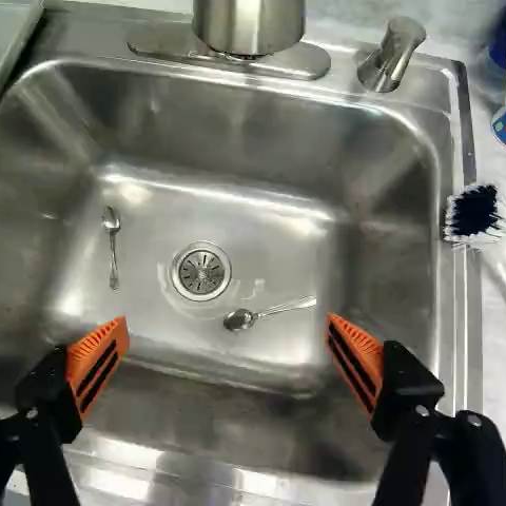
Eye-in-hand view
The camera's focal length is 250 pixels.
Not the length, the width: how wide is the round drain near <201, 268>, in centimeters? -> Approximately 11.1 cm
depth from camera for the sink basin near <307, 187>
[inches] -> Approximately 17.9 in
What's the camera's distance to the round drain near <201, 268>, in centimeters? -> Approximately 47.9 cm
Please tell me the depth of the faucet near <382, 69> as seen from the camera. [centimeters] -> Approximately 29.5 cm
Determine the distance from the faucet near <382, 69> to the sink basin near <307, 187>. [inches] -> Approximately 7.4 in
